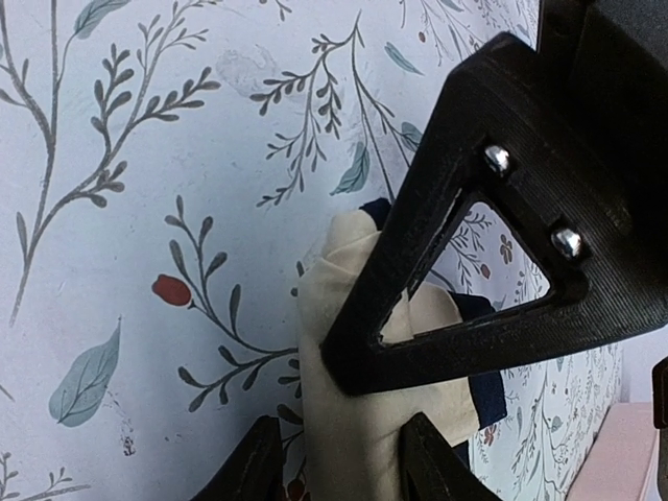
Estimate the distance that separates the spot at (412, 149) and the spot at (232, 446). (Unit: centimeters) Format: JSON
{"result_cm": 13.2}
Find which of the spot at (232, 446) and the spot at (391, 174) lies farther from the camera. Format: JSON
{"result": "spot at (391, 174)"}
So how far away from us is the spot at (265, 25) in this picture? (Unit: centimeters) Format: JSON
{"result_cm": 11.1}
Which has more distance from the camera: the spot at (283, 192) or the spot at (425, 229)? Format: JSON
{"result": "spot at (283, 192)"}
